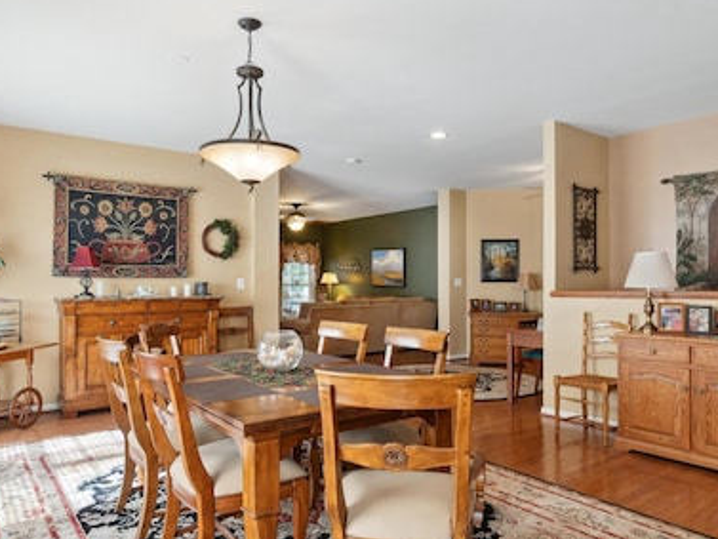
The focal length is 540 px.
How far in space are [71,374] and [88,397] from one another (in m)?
0.25

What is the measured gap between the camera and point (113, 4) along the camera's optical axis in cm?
279

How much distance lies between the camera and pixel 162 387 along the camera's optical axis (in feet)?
6.52

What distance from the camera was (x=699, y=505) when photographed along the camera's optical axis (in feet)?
9.58

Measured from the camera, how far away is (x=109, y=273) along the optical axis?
5268 mm

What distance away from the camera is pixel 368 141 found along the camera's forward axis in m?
5.58

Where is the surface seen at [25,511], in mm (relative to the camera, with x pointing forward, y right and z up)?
(2747, -1730, -1256)

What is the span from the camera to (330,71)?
369cm

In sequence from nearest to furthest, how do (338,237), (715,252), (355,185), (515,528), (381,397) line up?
(381,397) < (515,528) < (715,252) < (355,185) < (338,237)

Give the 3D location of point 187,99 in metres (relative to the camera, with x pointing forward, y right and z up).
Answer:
(4.17, -1.31, 1.29)

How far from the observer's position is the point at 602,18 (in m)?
2.96

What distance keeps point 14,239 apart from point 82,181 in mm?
792

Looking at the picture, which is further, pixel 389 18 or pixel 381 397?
pixel 389 18

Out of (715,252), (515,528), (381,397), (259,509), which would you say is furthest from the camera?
(715,252)

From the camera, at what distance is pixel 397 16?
2.94 meters

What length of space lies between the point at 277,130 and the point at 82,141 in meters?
1.88

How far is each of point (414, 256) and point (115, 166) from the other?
5840 millimetres

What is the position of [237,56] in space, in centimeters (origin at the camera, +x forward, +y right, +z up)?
(342, -76, 133)

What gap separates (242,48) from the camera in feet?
10.9

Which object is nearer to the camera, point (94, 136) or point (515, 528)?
point (515, 528)

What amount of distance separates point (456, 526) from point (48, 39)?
336 cm

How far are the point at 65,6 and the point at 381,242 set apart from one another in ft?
27.1

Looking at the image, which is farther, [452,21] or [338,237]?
[338,237]
